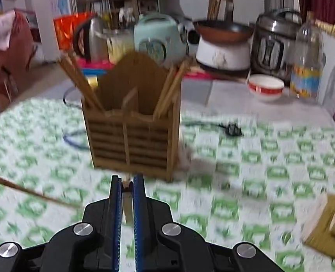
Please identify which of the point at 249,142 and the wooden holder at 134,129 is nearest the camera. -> The wooden holder at 134,129
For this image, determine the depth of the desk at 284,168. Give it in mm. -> Roughly 414mm
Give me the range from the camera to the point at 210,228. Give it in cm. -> Roughly 30.5cm
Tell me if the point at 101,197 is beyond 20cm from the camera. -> Yep
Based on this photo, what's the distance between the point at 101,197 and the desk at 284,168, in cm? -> Roughly 33.0cm
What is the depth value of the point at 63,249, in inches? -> Roughly 2.5in
